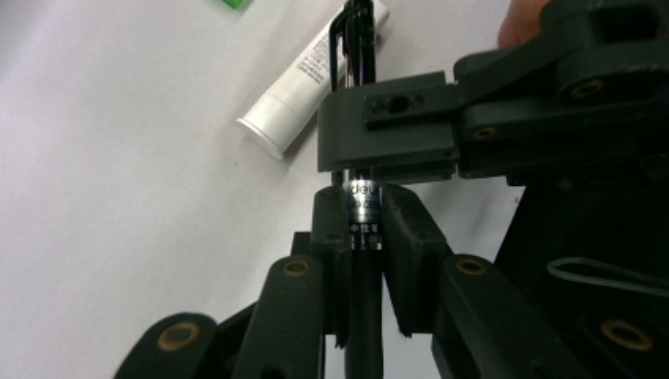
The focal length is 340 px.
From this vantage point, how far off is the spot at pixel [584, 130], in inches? Its depth is about 3.3 in.
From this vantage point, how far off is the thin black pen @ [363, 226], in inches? Its depth is about 3.7 in.
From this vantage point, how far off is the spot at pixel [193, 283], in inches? Its depth is about 6.6 in.
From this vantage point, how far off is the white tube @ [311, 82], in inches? Its depth is about 6.2 in.
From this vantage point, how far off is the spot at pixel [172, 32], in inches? Its depth is about 6.9 in.
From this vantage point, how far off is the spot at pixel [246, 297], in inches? Its depth is about 6.7 in.
